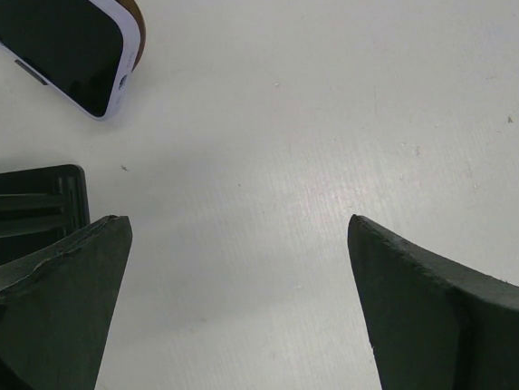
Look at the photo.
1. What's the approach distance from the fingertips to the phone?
approx. 13.2 centimetres
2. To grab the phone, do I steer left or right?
left
